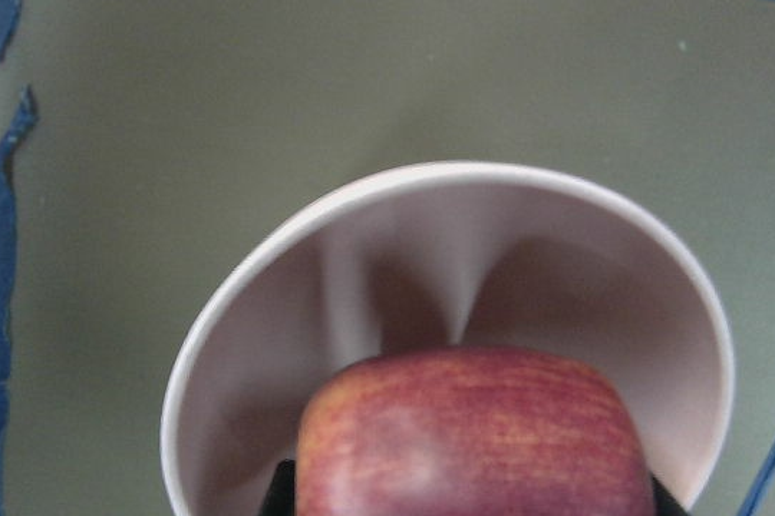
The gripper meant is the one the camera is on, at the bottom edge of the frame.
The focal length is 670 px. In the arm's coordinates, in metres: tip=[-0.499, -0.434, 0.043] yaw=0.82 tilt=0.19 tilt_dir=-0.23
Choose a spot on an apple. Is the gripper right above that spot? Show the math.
Apple: at (472, 506)
Going straight down, the gripper lands at: (460, 492)
Error right in the image ≈ -0.003 m
Error up in the image ≈ 0.023 m, after correcting for the viewing angle (in raw pixels, the point is below the landing spot)
Image right, in the arm's axes = (cos(yaw), sin(yaw)) = (cos(0.82), sin(0.82)) = (0.682, 0.731)
Image up, in the arm's axes = (-sin(yaw), cos(yaw)) = (-0.731, 0.682)
Move = error right * image right + error up * image up = -0.003 * (0.682, 0.731) + 0.023 * (-0.731, 0.682) = (-0.019, 0.013) m
New position = tip + move = (-0.499, -0.434) + (-0.019, 0.013) = (-0.518, -0.421) m
Distance to move = sqrt((-0.019)^2 + 0.013^2) = 0.023 m
Lined up (within 0.02 m)? 0.023 >= 0.02, so no
